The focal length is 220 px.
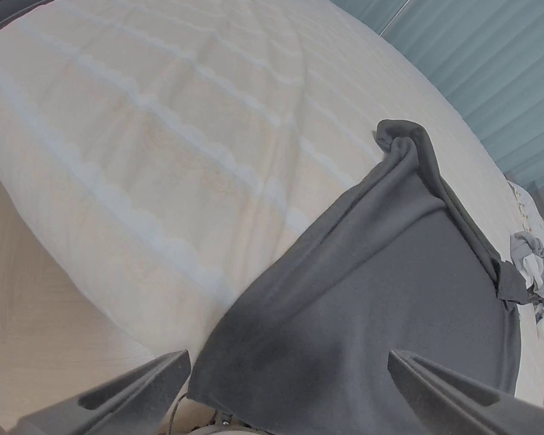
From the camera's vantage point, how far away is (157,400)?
0.06 meters

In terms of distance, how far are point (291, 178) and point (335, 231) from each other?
5.5 cm

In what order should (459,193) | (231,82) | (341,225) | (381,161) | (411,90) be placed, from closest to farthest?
(341,225)
(231,82)
(381,161)
(459,193)
(411,90)

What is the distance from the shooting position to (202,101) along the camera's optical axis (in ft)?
0.58

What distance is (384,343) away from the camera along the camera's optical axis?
139mm

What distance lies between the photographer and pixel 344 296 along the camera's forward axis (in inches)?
5.69

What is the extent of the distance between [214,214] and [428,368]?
0.457 ft

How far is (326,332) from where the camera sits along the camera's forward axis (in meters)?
0.13

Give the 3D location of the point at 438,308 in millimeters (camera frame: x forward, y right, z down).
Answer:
(180, 179, 93)

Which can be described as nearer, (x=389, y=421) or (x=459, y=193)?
(x=389, y=421)

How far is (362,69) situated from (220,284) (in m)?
0.49

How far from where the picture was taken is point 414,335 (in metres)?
0.15

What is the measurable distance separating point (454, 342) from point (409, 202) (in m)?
0.17

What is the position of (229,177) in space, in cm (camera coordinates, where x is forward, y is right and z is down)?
(15.5, -3.0, -2.9)

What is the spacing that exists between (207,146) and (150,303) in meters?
0.12

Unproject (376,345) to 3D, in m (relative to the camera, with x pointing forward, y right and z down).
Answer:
(0.136, 0.080, 0.096)

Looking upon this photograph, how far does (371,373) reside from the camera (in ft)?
0.41

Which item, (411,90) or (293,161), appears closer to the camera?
(293,161)

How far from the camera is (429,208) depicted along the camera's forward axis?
237 mm

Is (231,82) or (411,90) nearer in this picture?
(231,82)

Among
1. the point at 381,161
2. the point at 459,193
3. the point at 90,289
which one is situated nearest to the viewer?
the point at 90,289

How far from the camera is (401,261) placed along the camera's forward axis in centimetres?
18.3

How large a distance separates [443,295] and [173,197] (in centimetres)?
28.2
